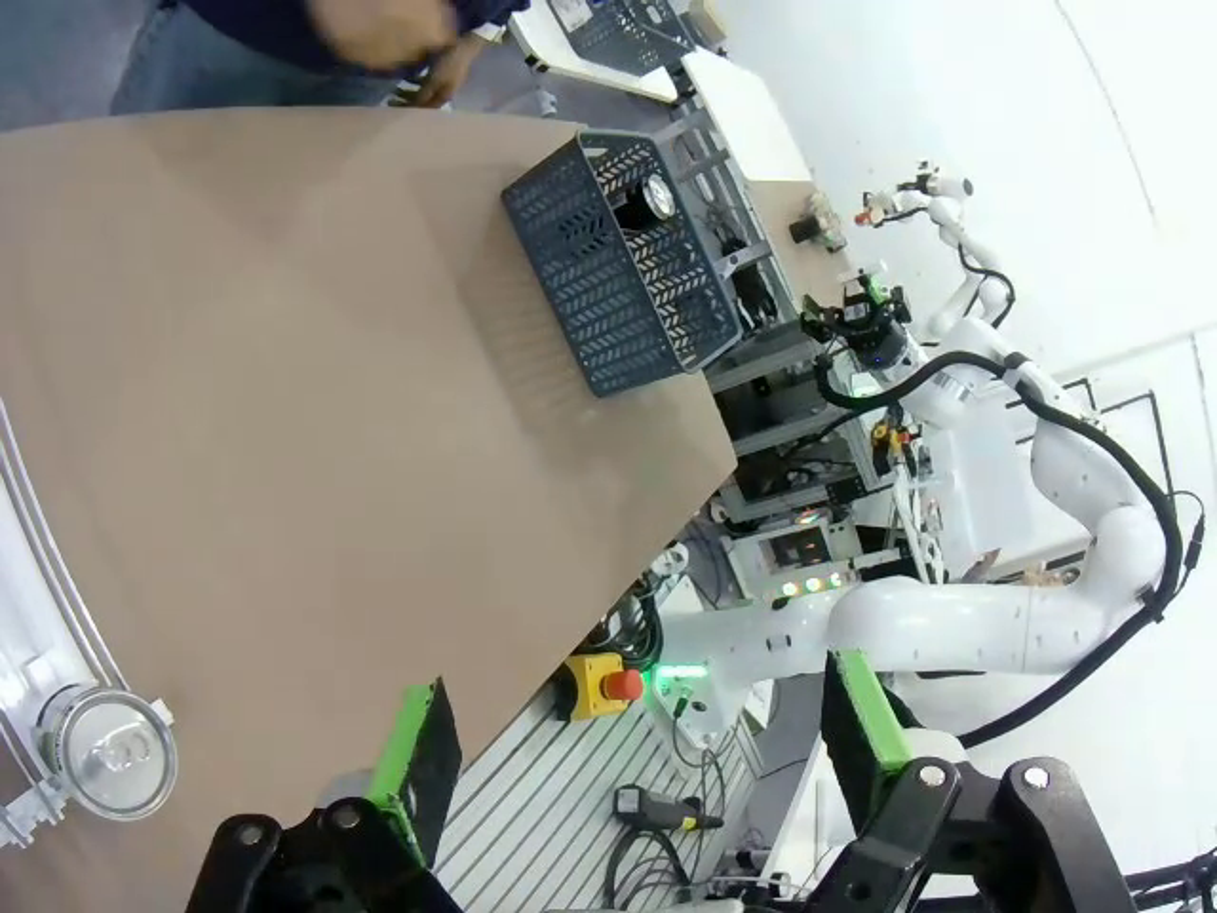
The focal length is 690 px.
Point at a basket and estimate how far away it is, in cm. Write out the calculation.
Position in the image: (643, 309)
Opposite edges: (565, 144), (675, 374)
Size in the image = √((675 − 565)² + (374 − 144)²) = 255 px
Real size ≈ 28.0 cm
Depth = focal length × real size ÷ size in the image = 690 × 28.0 ÷ 255 = 75.8 cm
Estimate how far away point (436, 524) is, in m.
0.574
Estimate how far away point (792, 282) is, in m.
2.183
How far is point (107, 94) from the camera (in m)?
1.050
